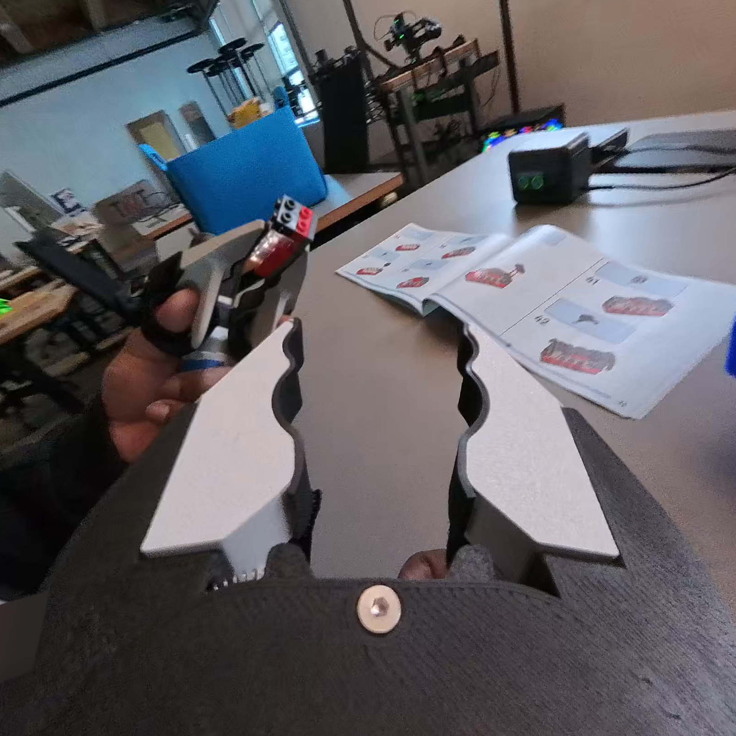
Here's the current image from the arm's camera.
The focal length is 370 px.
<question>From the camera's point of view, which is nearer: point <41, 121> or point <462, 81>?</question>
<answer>point <462, 81></answer>
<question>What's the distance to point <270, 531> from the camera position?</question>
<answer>2.8 inches</answer>
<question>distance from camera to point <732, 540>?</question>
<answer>5.3 inches</answer>
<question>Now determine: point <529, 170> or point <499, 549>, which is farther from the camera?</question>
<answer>point <529, 170></answer>
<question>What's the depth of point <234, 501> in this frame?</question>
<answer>2.7 inches</answer>
